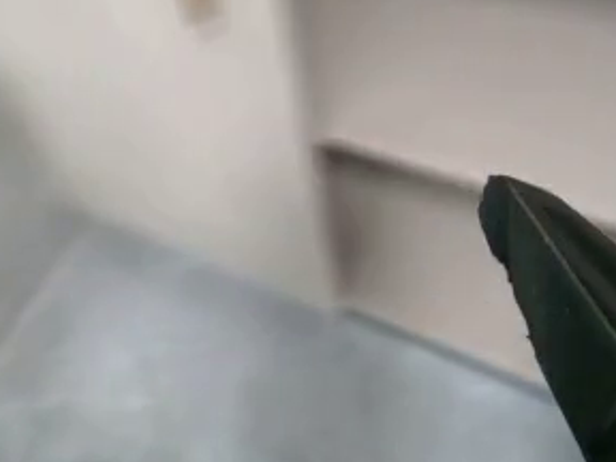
As far as I can tell, point (x=191, y=39) is 48 cm from the camera.
Point (x=5, y=332) lies at a distance from point (x=182, y=101) of about 56 cm.
The real-world distance between point (x=146, y=409) and point (x=33, y=157) is approximately 36 cm.
The Euclidean distance from point (x=152, y=50) to point (x=63, y=191) measures 47 cm.
Along the camera's viewing axis, point (x=182, y=101) is 56 cm out.
The depth of point (x=33, y=157) is 87 cm.
Relative to the camera, point (x=63, y=191) sits at a depth of 93 cm.
